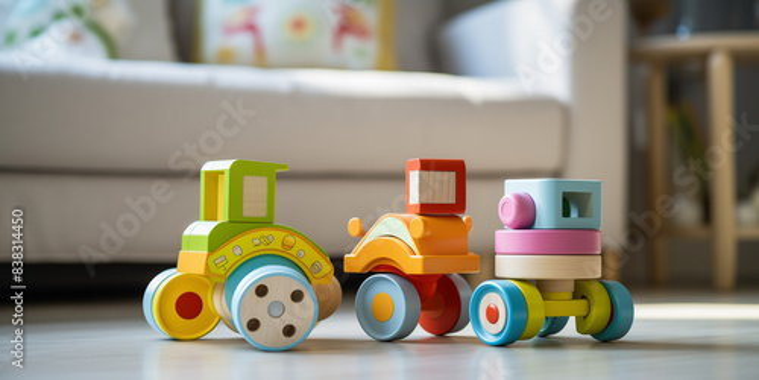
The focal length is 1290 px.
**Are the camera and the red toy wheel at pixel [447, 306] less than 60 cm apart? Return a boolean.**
False

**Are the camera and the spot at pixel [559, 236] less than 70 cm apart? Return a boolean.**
False

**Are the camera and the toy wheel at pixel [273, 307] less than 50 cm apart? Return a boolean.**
False

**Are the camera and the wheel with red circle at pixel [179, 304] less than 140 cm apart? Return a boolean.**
True

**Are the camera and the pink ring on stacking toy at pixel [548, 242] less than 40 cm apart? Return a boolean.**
False

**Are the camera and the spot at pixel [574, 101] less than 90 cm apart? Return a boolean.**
False

